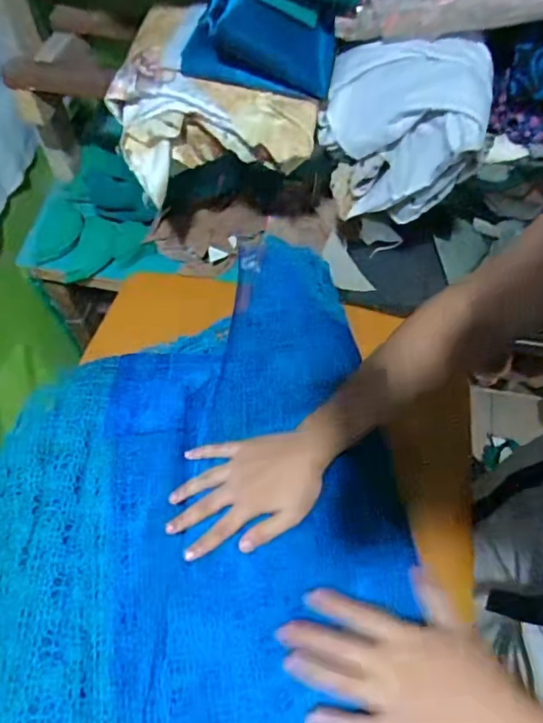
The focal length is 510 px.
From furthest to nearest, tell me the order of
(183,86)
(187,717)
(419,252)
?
1. (419,252)
2. (183,86)
3. (187,717)

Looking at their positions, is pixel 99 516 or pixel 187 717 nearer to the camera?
pixel 187 717

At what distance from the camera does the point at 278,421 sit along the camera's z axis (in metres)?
0.519

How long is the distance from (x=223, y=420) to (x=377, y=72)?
0.412 metres

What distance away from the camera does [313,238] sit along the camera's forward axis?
33.47 inches

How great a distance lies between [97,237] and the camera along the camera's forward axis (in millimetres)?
840

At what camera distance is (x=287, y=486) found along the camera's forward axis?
0.470 m

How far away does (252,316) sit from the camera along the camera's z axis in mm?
559

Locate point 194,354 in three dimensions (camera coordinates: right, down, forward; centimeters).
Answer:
(-9.2, -0.8, 61.2)

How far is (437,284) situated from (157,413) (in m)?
0.503

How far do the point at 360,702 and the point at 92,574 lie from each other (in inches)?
10.00

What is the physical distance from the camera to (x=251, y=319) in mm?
557

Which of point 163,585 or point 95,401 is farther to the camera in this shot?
point 95,401

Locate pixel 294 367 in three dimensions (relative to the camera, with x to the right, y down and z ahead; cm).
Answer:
(2.4, 0.6, 54.2)

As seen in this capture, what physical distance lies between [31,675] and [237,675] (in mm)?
177

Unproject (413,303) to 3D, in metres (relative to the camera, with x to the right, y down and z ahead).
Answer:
(0.224, -0.092, 0.811)

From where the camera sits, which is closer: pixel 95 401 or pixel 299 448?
pixel 299 448

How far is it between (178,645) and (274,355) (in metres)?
0.281

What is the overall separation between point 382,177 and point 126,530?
48.9 centimetres

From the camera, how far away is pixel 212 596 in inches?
17.30

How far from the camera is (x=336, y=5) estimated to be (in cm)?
52.9

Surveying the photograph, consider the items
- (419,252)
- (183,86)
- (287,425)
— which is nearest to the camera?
(287,425)

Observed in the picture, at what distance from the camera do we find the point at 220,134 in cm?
60.2
